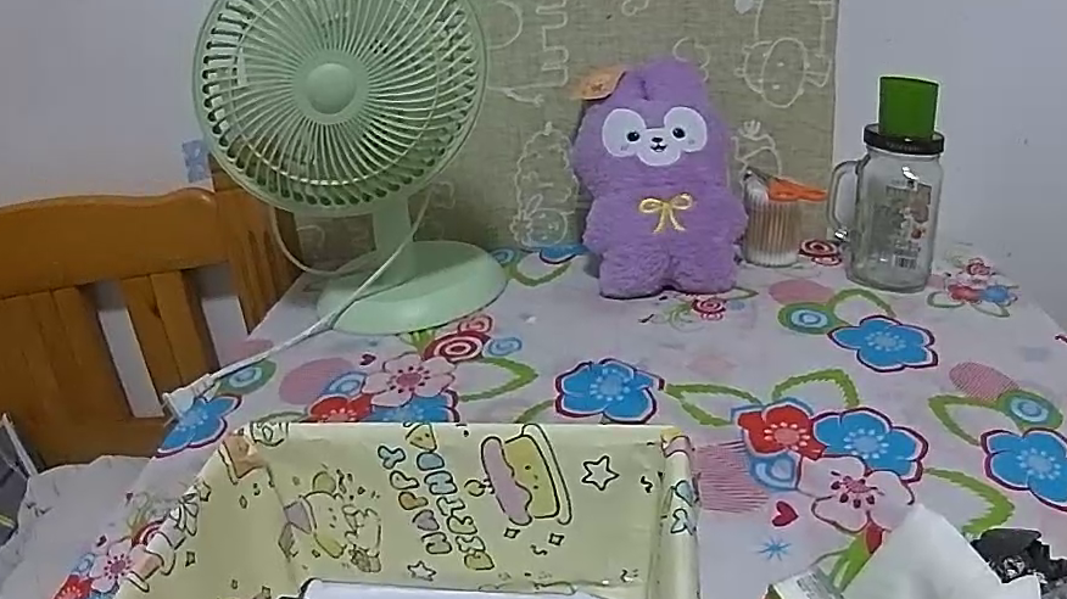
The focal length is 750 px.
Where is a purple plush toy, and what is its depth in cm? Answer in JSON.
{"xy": [660, 182], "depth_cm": 61.2}
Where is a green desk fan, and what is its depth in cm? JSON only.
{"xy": [341, 115], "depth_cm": 45.8}
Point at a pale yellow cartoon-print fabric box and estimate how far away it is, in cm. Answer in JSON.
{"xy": [451, 516], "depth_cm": 30.5}
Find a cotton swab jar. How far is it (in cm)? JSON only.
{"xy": [774, 224], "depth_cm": 67.4}
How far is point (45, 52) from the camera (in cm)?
58.1
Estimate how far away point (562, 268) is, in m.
0.702
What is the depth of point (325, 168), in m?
0.481
